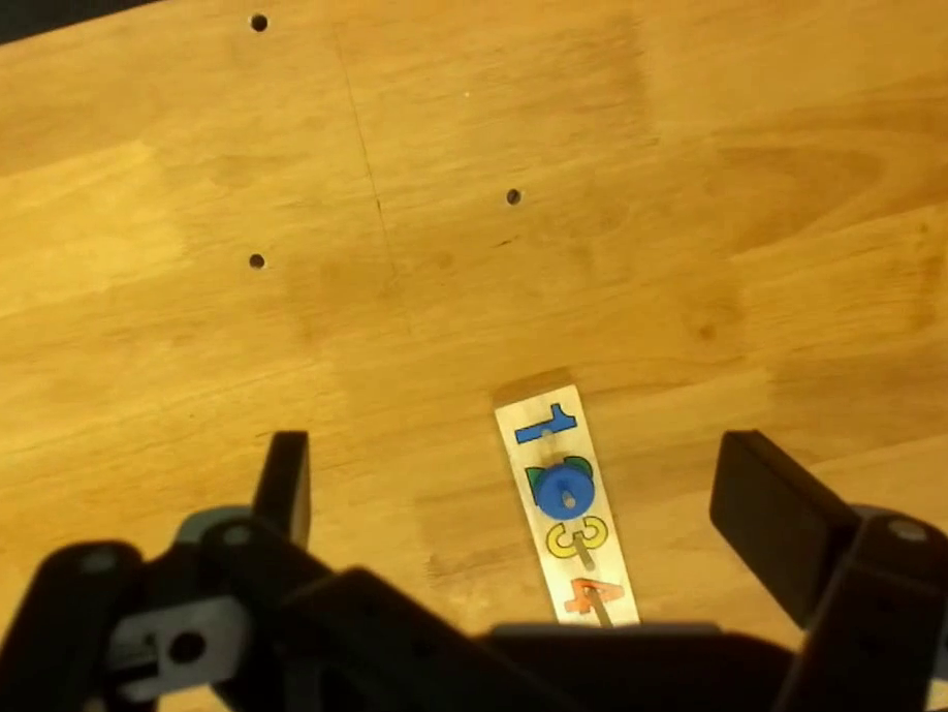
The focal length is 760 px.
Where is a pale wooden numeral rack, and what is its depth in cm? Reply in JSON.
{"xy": [559, 569], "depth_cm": 52.3}
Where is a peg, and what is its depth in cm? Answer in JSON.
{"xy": [567, 501], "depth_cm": 49.5}
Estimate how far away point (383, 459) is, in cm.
50.4
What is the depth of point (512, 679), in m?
0.08
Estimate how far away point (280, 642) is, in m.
0.10
